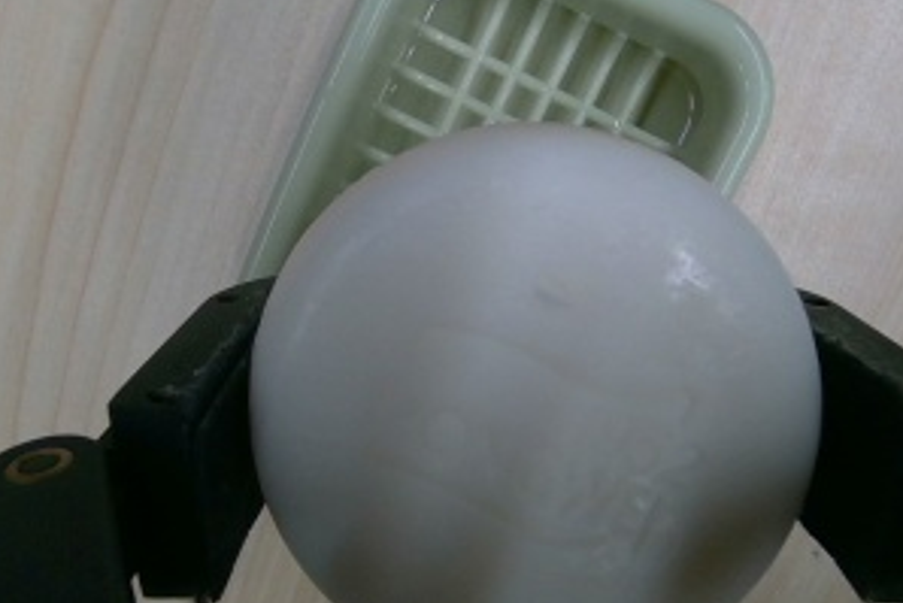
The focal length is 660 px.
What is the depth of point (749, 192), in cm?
16.1
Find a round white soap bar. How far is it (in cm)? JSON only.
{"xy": [537, 380], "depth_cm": 6.8}
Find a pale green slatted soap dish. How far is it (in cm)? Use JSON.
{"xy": [513, 28], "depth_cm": 15.3}
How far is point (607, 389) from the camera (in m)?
0.068
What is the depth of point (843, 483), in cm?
7.6
